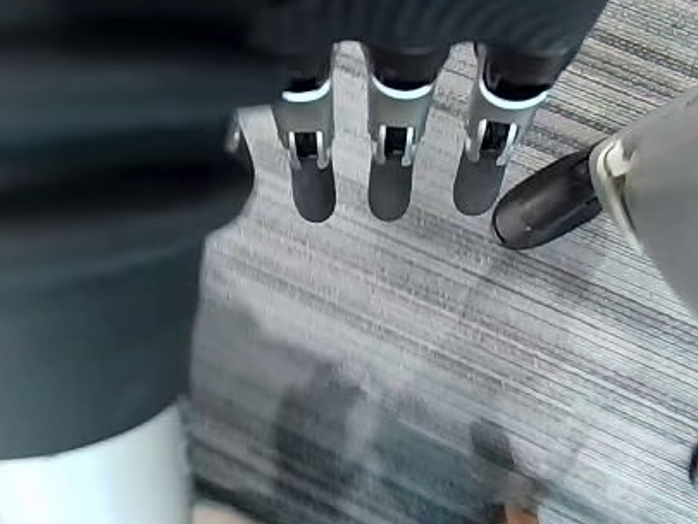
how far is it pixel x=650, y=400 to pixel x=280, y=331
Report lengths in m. about 0.430 metres
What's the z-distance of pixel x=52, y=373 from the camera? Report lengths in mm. about 60 millimetres
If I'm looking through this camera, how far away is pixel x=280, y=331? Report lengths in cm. about 62.4 centimetres
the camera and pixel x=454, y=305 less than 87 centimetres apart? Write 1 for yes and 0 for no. 1
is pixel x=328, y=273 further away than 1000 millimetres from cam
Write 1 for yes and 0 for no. 0
